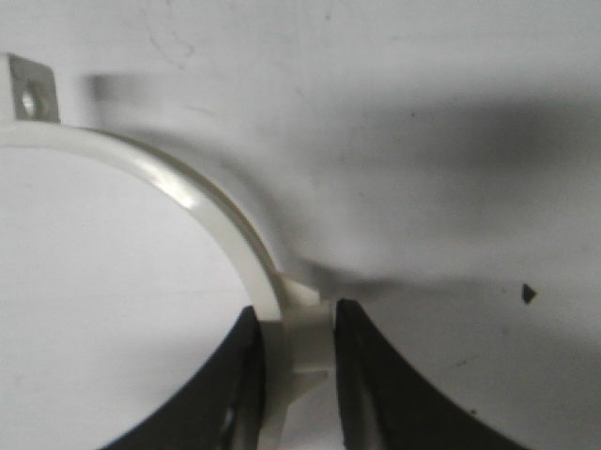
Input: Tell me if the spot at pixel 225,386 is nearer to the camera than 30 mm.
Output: No.
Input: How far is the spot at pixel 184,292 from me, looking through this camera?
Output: 144 mm.
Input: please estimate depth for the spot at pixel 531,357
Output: 139 mm.
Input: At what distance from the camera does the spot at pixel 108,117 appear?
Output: 139 mm.
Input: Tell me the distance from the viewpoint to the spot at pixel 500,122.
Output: 132 mm.
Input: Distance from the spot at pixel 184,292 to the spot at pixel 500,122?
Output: 106 mm.
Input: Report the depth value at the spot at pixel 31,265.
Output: 146 mm.
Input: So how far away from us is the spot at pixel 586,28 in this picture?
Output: 128 mm.
